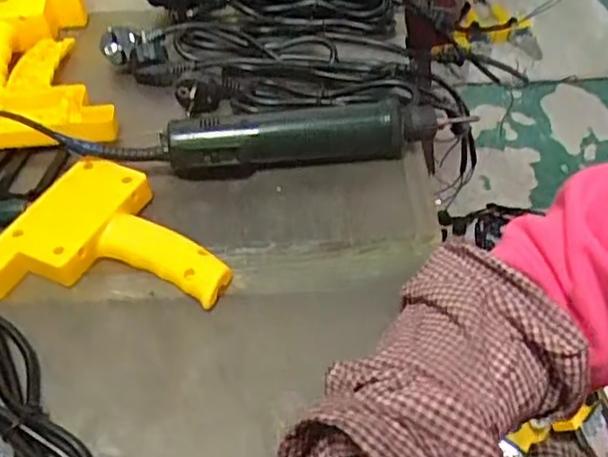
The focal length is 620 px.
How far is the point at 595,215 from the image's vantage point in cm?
33.4

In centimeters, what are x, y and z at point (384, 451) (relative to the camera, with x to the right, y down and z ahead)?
(3.2, 8.9, 24.9)

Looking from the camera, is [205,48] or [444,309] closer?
[444,309]

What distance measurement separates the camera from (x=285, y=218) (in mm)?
472

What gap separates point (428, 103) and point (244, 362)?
276 millimetres

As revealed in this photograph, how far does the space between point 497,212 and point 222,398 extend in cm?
116.8

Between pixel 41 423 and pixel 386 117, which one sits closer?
pixel 41 423

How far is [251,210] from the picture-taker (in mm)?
473

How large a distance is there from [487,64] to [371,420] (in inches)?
65.15

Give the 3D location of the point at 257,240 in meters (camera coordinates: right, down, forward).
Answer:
(-0.034, 0.009, 0.452)

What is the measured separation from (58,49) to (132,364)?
35.4 centimetres

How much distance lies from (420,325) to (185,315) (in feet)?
0.523

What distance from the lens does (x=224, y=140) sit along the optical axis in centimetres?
47.7

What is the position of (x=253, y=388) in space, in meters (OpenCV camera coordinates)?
(-0.031, 0.098, 0.382)

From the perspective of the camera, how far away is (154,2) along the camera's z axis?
2.012 ft

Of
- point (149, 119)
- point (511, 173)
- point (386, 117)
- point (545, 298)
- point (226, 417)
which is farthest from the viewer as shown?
point (511, 173)

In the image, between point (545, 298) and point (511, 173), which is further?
point (511, 173)

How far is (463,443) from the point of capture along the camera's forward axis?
0.862ft

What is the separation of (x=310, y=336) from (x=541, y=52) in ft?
5.514

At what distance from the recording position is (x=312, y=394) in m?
0.374

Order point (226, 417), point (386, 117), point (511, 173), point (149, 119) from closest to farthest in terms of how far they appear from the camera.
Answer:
point (226, 417), point (386, 117), point (149, 119), point (511, 173)

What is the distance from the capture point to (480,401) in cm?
29.3

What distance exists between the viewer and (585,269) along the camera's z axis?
33.0cm
